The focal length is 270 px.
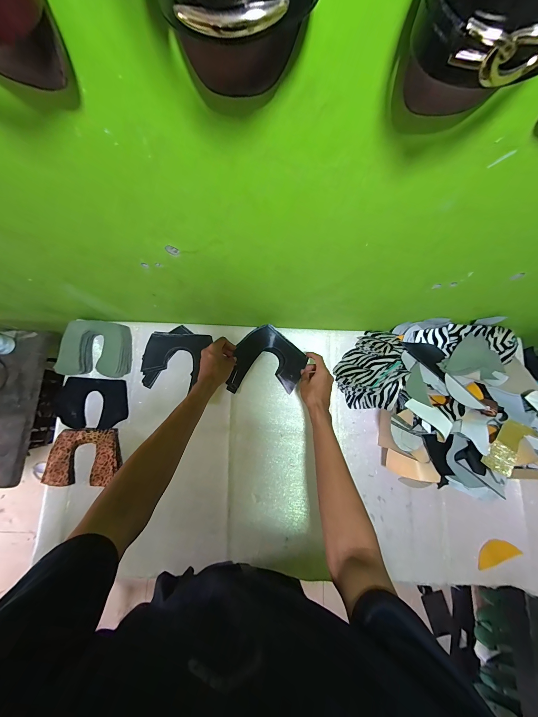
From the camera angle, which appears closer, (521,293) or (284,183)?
(284,183)

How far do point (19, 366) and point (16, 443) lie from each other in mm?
191

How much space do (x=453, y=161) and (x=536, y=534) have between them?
0.843m

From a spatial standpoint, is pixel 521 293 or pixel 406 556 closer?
pixel 521 293

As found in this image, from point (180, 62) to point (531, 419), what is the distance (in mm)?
793

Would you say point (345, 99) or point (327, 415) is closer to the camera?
point (345, 99)

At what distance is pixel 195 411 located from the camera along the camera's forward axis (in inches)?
19.70

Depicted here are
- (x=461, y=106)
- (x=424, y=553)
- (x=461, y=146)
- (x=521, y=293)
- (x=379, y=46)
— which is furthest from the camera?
(x=424, y=553)

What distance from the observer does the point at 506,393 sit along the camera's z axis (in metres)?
0.615

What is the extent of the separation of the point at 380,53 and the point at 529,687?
1291 mm

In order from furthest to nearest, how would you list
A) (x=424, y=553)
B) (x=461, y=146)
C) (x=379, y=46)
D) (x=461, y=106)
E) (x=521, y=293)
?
(x=424, y=553) > (x=521, y=293) > (x=461, y=146) > (x=461, y=106) > (x=379, y=46)

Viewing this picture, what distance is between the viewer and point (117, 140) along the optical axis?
0.249 metres

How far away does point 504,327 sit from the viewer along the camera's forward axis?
2.200ft

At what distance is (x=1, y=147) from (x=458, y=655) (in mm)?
2059

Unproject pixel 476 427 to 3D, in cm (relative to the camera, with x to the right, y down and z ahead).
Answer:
(42.5, 14.2, 56.3)

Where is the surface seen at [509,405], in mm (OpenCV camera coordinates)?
(525, 103, 600)

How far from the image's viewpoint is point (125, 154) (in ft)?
0.863

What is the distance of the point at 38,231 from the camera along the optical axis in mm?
389

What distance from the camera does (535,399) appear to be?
0.587 meters

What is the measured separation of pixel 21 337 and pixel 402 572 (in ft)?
3.620

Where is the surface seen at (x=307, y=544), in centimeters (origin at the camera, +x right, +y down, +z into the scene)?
(8.9, 43.3, 64.0)

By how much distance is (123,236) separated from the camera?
1.276 feet

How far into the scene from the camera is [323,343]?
29.59 inches
